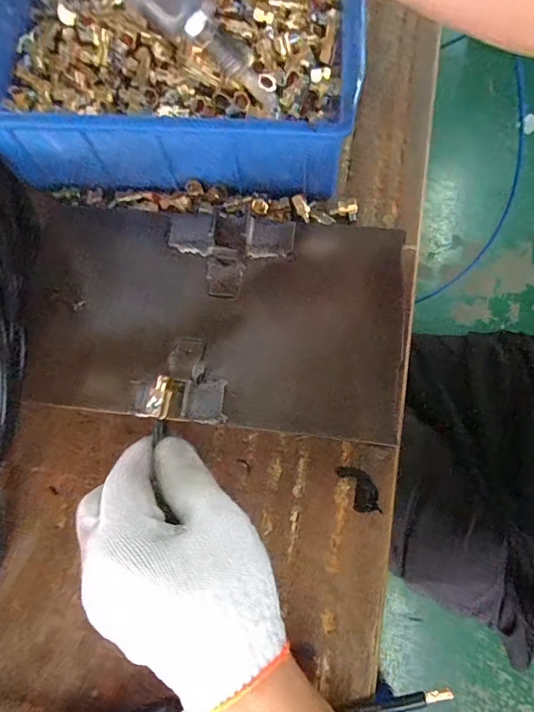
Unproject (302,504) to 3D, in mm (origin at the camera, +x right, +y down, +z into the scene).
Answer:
(27, 112, 320)

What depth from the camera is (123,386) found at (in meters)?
0.345

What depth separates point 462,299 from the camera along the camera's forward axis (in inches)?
46.35

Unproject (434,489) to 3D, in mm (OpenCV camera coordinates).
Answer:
(163, 130, 407)

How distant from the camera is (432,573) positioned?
0.388 meters

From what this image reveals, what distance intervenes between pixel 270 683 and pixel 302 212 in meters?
0.341

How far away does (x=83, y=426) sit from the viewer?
0.348m

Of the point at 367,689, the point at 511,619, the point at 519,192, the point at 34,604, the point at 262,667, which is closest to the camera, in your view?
the point at 262,667

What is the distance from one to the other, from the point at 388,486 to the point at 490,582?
0.173 m

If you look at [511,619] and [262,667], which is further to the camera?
[511,619]

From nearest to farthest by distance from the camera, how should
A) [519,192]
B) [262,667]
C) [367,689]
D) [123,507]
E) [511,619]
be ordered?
[262,667], [123,507], [367,689], [511,619], [519,192]

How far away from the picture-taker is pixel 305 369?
338mm

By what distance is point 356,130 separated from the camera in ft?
1.434

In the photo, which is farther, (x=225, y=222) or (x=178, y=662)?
(x=225, y=222)

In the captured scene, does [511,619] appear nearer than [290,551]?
No

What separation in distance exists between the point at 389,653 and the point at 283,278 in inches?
37.31

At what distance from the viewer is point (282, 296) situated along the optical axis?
0.358 m

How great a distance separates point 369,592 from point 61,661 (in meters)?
0.217

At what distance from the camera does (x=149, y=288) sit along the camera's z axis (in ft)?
1.235

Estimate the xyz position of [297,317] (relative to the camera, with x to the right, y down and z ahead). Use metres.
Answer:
(0.025, -0.029, 0.350)

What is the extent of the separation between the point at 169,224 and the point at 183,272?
4.5 centimetres

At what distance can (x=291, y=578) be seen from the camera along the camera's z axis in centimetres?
30.1

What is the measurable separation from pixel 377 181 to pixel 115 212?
0.760 ft
